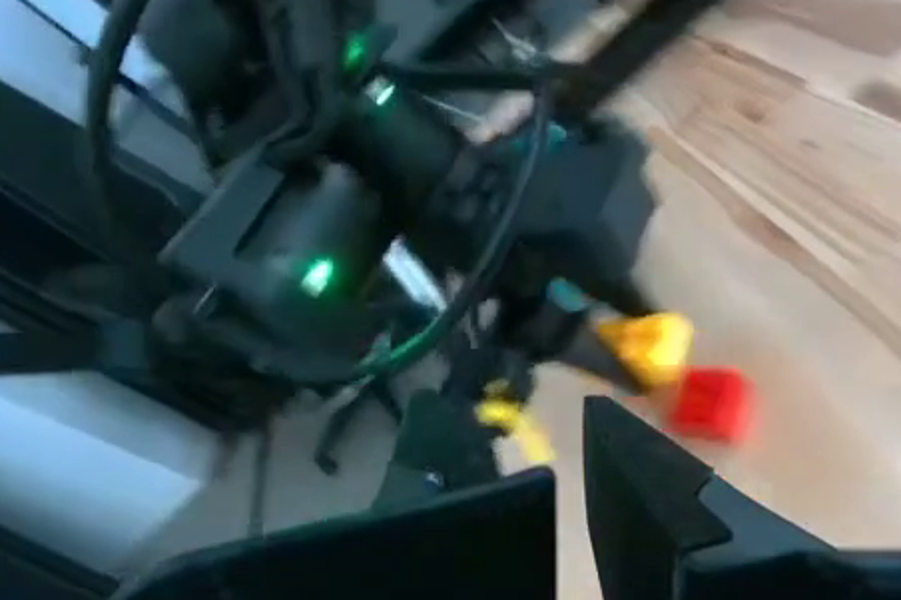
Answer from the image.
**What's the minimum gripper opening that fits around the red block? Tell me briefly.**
About 0.037 metres.

